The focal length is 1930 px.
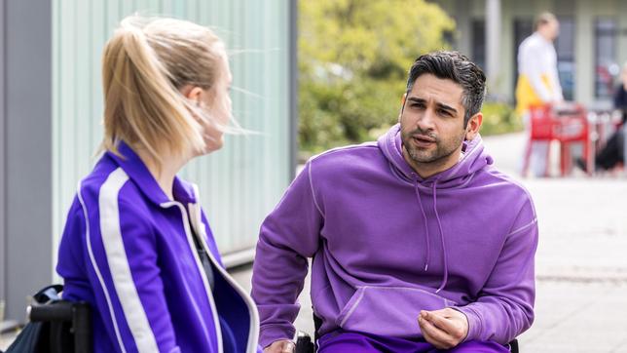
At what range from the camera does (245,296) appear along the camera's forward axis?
14.0 feet

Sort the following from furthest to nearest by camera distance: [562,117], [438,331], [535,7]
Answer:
[535,7], [562,117], [438,331]

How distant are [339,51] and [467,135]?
39.4 m

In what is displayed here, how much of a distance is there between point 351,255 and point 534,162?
20083 millimetres

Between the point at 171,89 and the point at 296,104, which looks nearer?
the point at 171,89

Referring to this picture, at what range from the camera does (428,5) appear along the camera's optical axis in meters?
47.4

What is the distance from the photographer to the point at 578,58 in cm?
6994

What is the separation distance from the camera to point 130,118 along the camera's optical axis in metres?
3.97

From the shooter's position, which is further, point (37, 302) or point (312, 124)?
point (312, 124)

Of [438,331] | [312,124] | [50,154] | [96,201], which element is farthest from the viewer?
[312,124]

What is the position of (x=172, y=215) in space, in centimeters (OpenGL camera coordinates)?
(-29, -8, -403)

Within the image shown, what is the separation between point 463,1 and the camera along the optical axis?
229 feet

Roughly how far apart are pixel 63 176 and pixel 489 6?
2041 inches

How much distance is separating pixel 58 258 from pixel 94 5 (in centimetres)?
548

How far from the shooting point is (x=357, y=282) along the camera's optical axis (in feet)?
18.0

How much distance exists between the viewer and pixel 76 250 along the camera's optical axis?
3.86 meters

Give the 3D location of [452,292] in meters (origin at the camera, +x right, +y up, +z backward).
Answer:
(0.39, -0.33, -5.50)

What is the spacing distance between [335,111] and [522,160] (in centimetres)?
1283

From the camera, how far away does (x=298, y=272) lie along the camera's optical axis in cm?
568

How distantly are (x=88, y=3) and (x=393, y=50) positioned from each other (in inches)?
1453

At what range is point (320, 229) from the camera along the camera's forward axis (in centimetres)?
563

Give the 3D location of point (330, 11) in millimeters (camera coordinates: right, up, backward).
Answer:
(394, 3817, -44746)

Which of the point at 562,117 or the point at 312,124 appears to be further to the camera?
the point at 312,124
